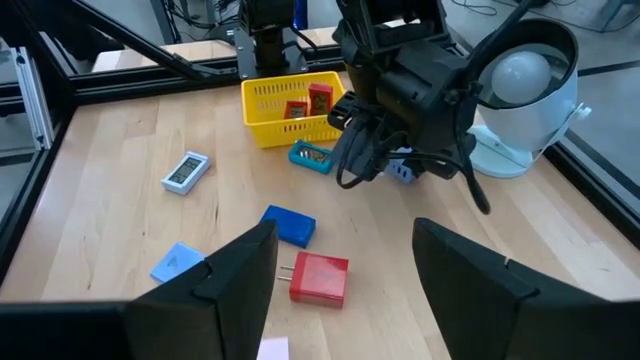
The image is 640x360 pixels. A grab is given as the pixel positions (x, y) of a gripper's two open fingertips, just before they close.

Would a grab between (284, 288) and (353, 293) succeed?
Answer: Yes

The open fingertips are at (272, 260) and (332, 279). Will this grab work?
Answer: No

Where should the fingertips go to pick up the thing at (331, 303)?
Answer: [[285, 277], [355, 289]]

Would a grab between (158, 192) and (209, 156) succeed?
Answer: Yes

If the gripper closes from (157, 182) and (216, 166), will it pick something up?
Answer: Yes

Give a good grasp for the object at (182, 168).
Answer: [[171, 163], [205, 188]]

